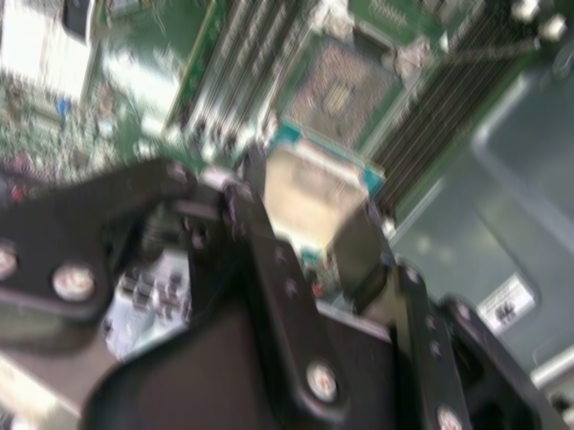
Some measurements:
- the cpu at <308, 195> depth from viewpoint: 0.146 m
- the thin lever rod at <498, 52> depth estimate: 0.213 m
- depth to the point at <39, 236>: 0.063 m
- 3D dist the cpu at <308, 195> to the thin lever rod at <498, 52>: 0.154 m
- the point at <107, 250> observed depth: 0.082 m
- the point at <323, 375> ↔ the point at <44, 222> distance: 0.055 m
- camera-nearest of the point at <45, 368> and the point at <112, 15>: the point at <45, 368>
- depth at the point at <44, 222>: 0.066 m
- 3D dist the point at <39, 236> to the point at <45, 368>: 0.022 m
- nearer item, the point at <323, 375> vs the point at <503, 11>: the point at <323, 375>
